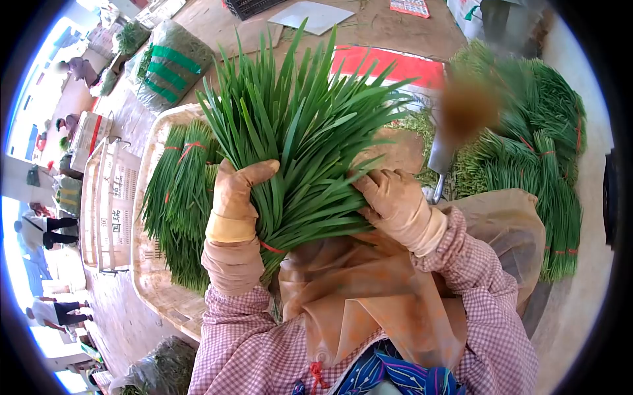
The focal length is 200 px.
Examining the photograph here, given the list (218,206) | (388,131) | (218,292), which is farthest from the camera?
(388,131)

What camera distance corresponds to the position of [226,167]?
0.23 metres

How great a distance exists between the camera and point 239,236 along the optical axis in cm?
24.1

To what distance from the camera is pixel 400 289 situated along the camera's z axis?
27.7 centimetres

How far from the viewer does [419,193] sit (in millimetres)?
241

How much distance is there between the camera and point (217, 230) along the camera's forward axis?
22.1 centimetres

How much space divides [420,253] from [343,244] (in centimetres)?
14.4

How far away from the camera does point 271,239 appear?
28.5 centimetres

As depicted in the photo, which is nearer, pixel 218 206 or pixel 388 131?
pixel 218 206

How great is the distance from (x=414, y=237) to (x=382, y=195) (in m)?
0.07

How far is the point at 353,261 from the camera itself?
332 mm

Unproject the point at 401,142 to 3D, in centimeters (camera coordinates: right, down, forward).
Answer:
(34.0, -21.7, 68.8)

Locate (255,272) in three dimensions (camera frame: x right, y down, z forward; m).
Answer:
(-0.078, 0.103, 0.266)

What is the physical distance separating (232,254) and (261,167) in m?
0.11

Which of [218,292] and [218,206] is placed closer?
[218,206]

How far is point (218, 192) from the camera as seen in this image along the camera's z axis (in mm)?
220

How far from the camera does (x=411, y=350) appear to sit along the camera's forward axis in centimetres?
14.1

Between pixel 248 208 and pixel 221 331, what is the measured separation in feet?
0.64

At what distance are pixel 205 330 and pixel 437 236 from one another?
0.37m

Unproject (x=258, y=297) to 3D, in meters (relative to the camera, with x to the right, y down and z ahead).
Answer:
(-0.083, 0.154, 0.285)

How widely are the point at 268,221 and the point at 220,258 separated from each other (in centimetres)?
8.0

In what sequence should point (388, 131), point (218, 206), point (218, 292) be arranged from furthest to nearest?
point (388, 131) → point (218, 292) → point (218, 206)
